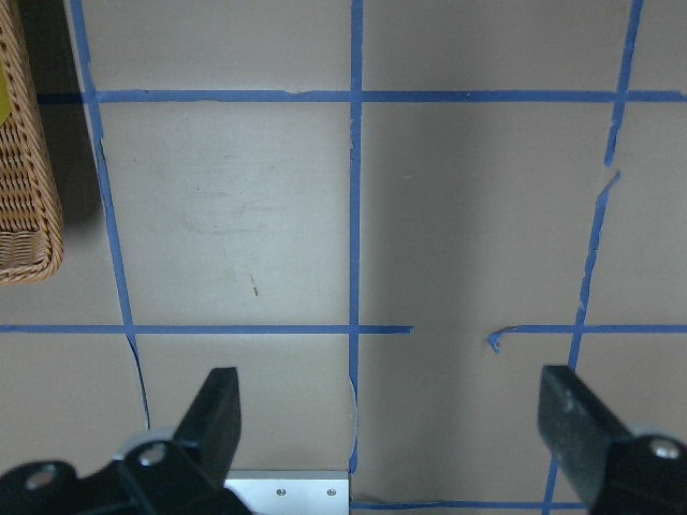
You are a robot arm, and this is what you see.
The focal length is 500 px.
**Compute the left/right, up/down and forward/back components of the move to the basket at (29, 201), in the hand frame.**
Left by 0.316 m / up by 0.025 m / forward by 0.307 m.

